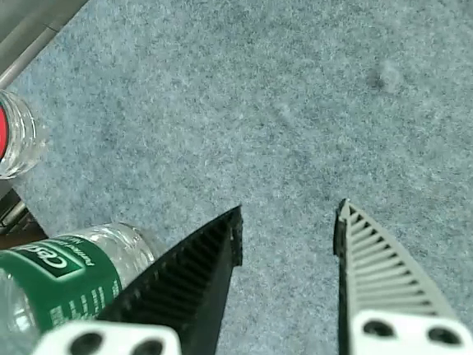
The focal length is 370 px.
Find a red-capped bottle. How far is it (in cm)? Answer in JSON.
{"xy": [13, 133], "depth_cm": 23.5}
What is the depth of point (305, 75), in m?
0.230
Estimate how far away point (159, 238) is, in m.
0.248
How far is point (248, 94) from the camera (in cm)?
23.7
